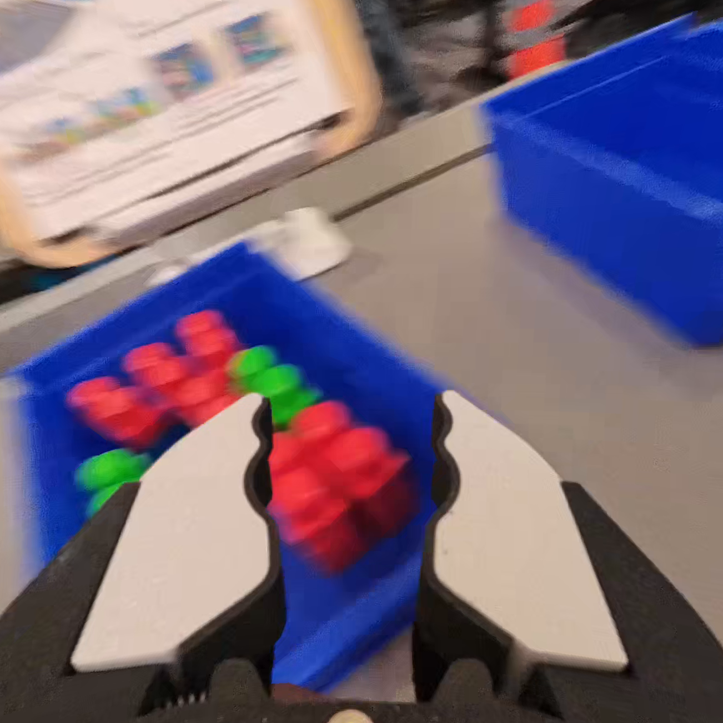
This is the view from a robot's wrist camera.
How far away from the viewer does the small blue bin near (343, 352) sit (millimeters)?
That's 305 mm.

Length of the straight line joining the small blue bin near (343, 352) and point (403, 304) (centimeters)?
Around 15.2 cm, point to point.

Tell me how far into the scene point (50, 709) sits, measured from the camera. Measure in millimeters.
48 mm or so.

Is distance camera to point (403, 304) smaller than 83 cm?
Yes.

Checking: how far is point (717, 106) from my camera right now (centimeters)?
It's 45.3 cm away.

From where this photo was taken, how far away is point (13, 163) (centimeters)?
Looks like 38.7 cm.

